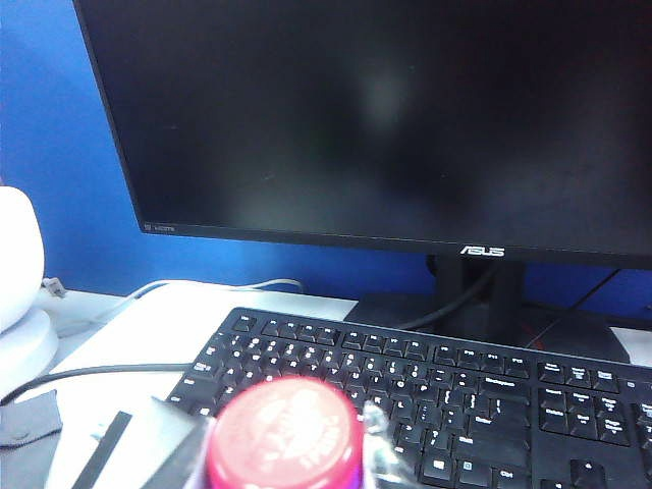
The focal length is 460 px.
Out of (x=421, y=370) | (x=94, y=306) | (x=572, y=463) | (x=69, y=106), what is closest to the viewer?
(x=572, y=463)

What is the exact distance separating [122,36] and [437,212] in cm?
26.4

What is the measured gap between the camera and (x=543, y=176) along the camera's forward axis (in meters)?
0.31

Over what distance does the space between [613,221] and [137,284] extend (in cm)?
56.7

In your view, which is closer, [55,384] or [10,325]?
[55,384]

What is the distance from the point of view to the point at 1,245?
433 mm

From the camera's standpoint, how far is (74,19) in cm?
49.3

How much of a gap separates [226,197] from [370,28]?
0.565 ft

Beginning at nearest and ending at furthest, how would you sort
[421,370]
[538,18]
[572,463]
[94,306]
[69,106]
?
[538,18] → [572,463] → [421,370] → [69,106] → [94,306]

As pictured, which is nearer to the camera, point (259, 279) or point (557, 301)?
point (557, 301)

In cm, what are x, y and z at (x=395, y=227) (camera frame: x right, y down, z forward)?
(4.9, -1.2, 35.4)

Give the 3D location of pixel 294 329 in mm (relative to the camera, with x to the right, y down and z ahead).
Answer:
(-34, 79, 424)

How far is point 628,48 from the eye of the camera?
0.26m

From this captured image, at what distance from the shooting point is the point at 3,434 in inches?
14.24

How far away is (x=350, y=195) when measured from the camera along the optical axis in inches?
13.82

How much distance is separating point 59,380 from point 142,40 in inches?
12.18

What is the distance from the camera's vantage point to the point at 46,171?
59.5 centimetres

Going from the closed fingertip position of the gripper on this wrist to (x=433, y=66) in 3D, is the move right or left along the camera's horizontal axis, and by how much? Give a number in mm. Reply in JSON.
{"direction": "right", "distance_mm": 73}

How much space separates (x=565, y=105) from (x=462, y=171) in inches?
2.86

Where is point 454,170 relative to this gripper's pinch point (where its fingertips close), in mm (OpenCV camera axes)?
(94, -87, 224)

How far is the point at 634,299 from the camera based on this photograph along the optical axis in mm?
480

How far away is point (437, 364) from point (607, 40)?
254 mm

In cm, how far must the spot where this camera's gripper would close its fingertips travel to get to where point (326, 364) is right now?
29.7

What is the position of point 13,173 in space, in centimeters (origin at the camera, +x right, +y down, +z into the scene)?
(-42.0, -9.2, 61.4)

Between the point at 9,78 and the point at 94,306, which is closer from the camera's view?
the point at 9,78

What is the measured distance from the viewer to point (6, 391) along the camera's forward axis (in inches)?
17.06

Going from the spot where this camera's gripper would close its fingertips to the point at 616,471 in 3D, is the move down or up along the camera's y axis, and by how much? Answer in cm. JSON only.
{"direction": "down", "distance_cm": 11.2}
